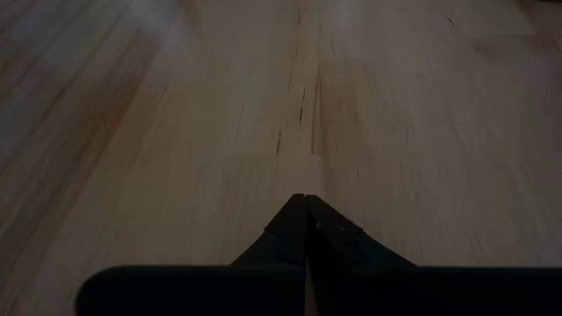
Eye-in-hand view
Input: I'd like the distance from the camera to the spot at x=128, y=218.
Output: From where the picture was taken, the spot at x=128, y=218 is about 12.2 centimetres away.
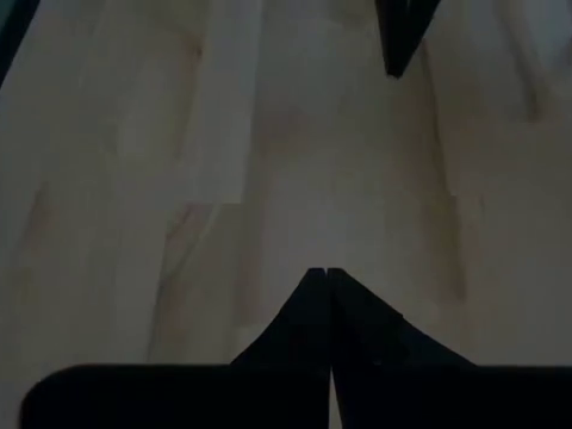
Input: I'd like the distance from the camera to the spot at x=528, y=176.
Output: From where the picture was taken, the spot at x=528, y=176 is about 26.5 centimetres away.
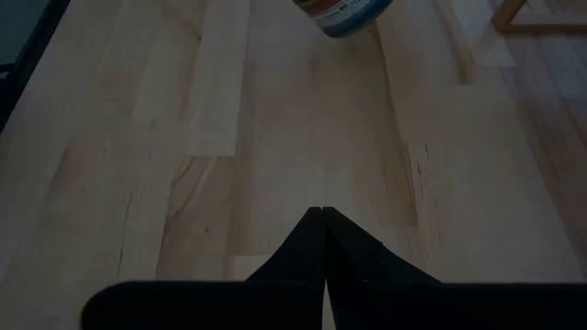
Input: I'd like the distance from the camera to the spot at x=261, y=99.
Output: From where the picture was taken, the spot at x=261, y=99 is about 26.7 centimetres away.
